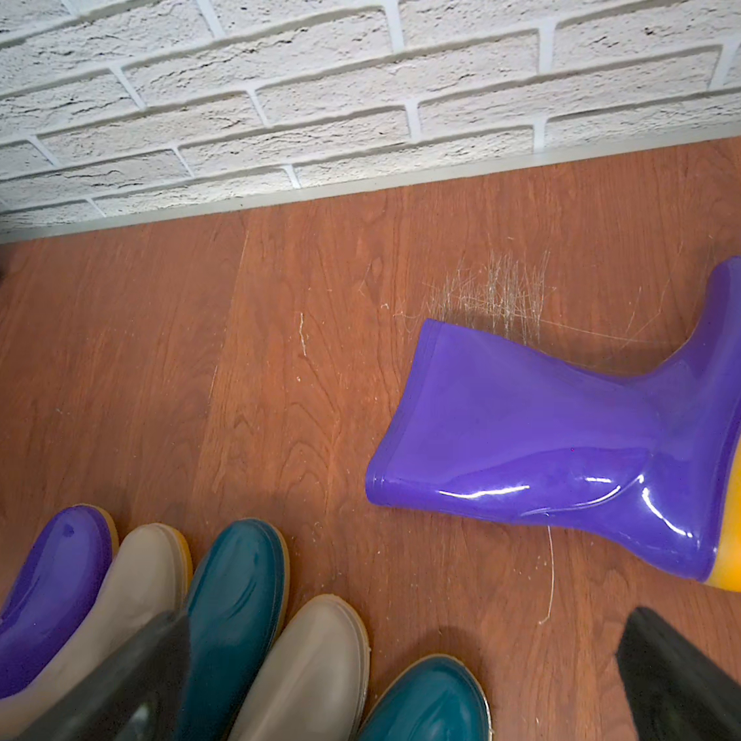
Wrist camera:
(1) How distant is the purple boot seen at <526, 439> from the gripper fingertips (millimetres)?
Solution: 251 millimetres away.
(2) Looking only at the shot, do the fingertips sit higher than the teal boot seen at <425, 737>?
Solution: Yes.
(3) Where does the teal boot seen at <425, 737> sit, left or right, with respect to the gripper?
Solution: Right, I think.
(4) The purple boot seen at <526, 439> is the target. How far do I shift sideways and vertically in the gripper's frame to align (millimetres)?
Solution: Move 88 millimetres to the right and 93 millimetres down.
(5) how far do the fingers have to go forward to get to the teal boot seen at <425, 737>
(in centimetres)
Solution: 10.0 centimetres from the fingertips.
